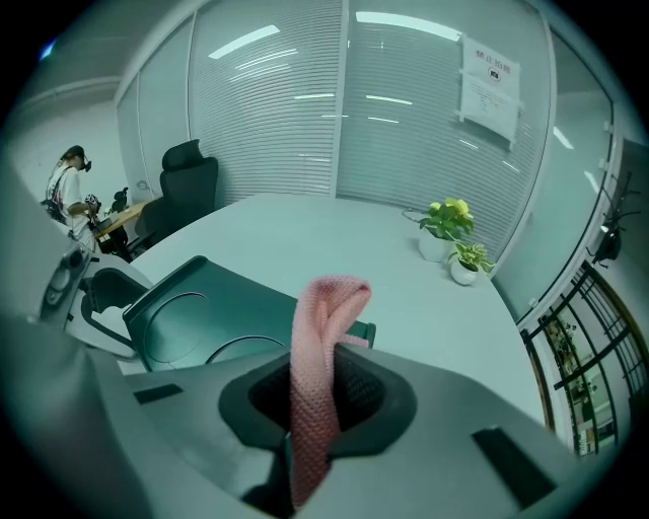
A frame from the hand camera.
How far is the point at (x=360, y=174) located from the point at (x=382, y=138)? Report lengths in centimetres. 19.5
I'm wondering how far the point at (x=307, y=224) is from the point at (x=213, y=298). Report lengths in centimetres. 36.0
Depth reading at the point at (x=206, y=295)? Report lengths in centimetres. 14.3
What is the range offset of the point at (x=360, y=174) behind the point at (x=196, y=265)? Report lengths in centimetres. 48.6
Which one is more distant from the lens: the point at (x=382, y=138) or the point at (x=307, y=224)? point at (x=382, y=138)
